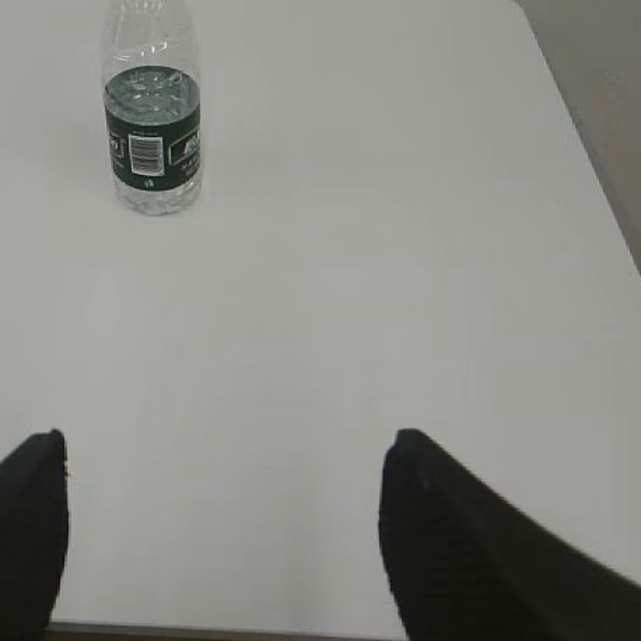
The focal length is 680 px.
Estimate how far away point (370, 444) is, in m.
0.371
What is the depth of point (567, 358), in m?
0.416
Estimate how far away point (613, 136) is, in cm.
55.9
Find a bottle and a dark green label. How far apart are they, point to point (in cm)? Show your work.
Bottle: pixel (150, 48), depth: about 39.1 cm
Dark green label: pixel (157, 157), depth: about 43.3 cm
Offset across the image: about 5.2 cm
Depth offset = 43.3 - 39.1 = 4.2 cm
Distance = sqrt(offset across the image^2 + depth offset^2) = sqrt(5.2^2 + 4.2^2) = 6.7 cm
